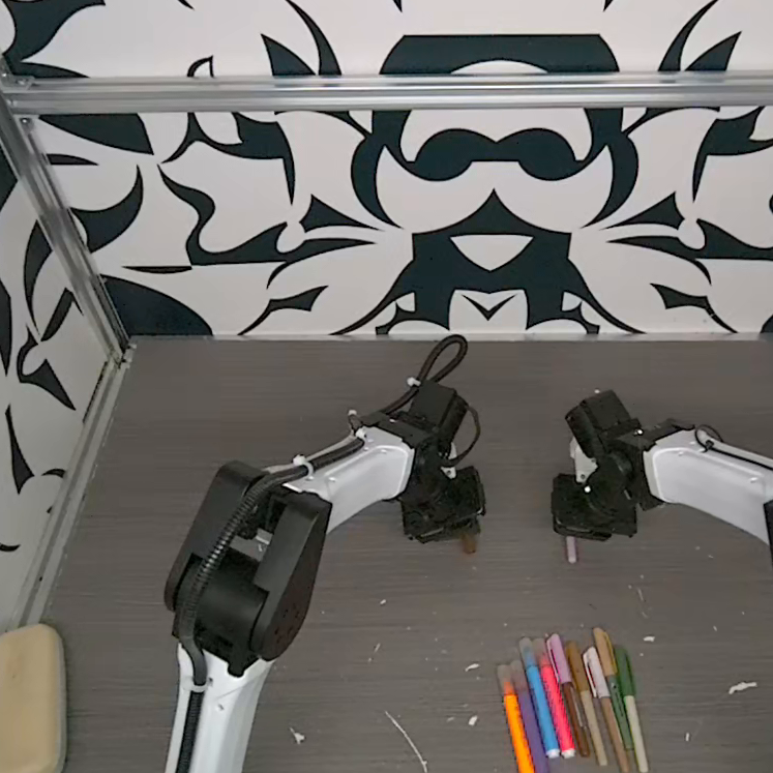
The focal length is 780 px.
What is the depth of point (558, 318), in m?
1.229
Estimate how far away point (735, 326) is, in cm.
127.3
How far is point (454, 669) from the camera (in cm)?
89.8
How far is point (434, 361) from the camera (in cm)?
88.1
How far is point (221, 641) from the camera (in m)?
0.585
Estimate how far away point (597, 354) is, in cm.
126.6
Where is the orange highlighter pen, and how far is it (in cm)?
(517, 736), 83.9 cm
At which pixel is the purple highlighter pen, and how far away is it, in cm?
(534, 736), 84.0 cm
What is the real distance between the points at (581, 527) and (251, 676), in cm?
44.8
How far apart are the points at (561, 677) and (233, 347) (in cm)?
74.4
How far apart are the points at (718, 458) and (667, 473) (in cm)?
5.7
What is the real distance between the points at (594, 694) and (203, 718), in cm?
45.1
